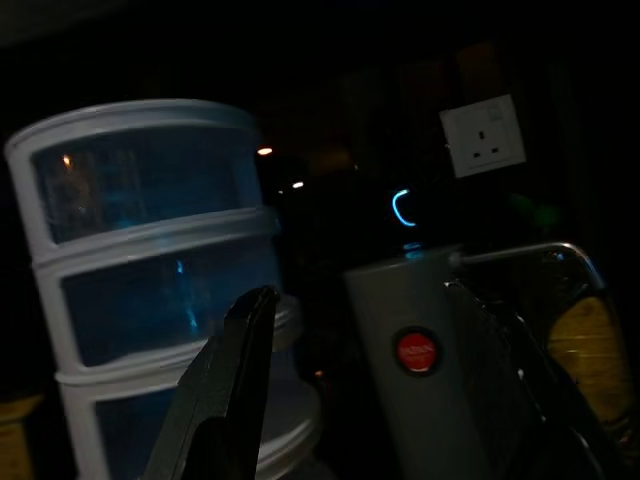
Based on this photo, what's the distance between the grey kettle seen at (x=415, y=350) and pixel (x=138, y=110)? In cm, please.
Around 36.6 cm.

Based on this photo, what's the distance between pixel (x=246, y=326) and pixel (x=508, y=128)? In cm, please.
Around 55.1 cm.

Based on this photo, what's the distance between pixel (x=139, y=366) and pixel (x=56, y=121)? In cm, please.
Around 25.3 cm.

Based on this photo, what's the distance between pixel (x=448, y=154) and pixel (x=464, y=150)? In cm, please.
Around 2.1 cm.

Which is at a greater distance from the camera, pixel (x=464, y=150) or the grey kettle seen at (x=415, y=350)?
Pixel (x=464, y=150).

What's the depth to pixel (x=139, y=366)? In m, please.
Around 0.360 m.

